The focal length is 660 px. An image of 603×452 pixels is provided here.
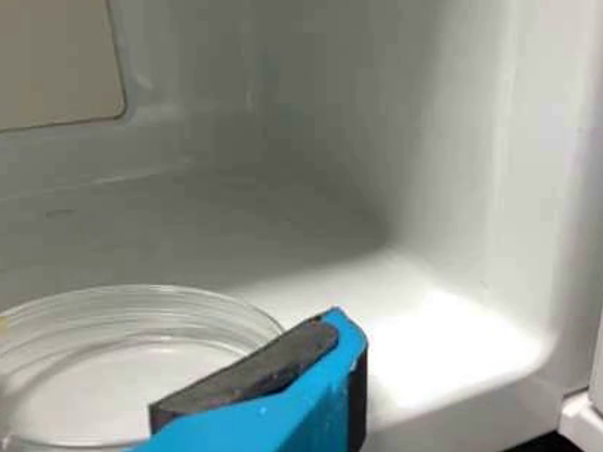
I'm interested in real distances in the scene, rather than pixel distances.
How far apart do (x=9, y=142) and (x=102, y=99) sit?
6.1cm

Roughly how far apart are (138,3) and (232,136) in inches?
3.97

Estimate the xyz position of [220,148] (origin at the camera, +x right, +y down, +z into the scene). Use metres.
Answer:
(-0.055, -0.053, 0.463)

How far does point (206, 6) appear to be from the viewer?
0.427m

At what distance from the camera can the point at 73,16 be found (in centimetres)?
40.3

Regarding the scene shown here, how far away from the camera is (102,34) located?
16.26 inches

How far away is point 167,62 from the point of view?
432mm

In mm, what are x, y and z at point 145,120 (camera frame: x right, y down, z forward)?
(-101, -68, 440)

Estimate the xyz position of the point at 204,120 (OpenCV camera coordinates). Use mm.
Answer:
(-65, -71, 454)

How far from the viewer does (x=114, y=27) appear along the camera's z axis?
0.414 m

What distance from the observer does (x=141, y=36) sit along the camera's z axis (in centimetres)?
42.0

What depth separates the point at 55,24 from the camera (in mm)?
400

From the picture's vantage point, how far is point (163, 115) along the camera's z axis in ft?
1.454

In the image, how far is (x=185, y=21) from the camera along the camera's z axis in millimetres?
426
